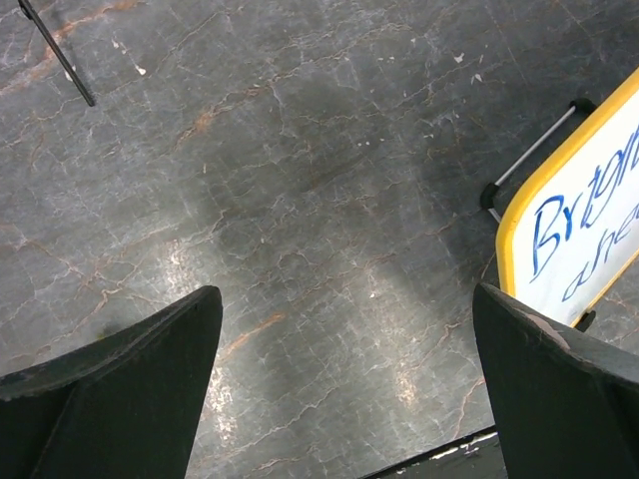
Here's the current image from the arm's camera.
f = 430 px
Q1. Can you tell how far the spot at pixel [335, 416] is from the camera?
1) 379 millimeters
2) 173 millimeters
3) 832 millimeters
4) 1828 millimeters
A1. 1

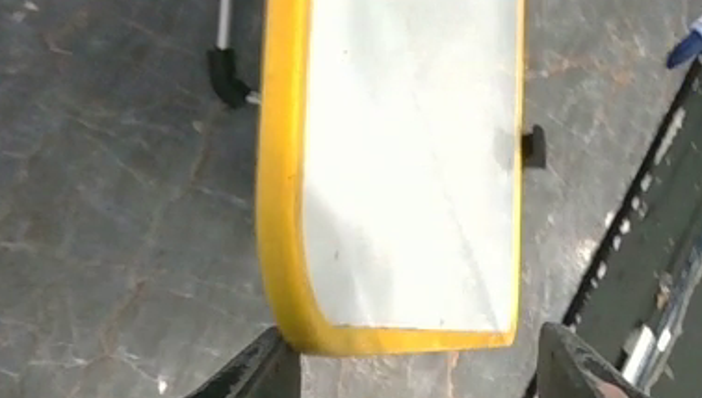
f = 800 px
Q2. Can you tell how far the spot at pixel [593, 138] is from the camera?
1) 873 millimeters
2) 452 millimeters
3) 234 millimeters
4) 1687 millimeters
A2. 2

